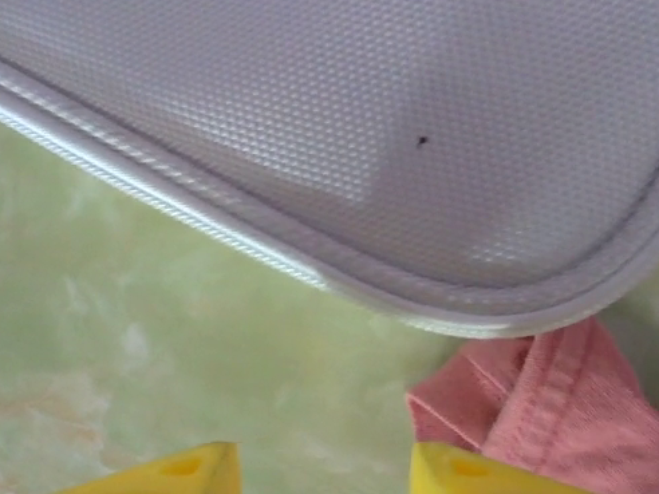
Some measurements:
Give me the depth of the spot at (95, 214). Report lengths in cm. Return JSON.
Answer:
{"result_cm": 19}
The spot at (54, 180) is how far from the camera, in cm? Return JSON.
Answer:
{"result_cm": 19}
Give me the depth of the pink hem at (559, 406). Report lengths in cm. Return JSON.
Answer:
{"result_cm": 15}
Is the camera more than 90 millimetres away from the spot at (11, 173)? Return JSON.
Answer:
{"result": true}
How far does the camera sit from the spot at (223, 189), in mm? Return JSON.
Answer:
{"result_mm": 93}
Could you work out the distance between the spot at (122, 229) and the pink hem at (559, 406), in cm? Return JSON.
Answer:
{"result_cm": 16}
